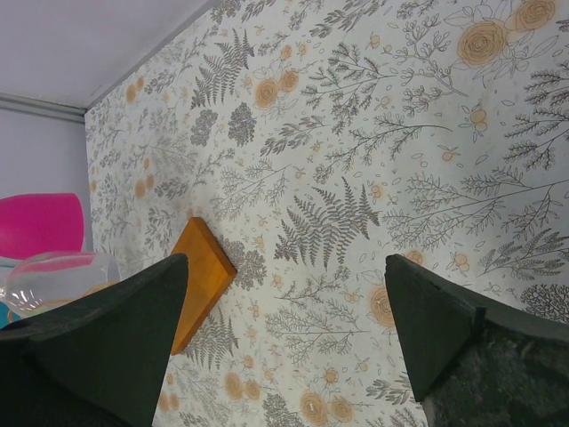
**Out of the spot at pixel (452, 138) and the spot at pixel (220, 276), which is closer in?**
The spot at pixel (452, 138) is nearer.

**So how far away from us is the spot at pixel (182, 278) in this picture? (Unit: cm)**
14.2 cm, roughly.

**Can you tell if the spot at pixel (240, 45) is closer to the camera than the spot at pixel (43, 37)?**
yep

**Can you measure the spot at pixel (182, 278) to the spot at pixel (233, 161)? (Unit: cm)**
Straight line: 39.5 cm.

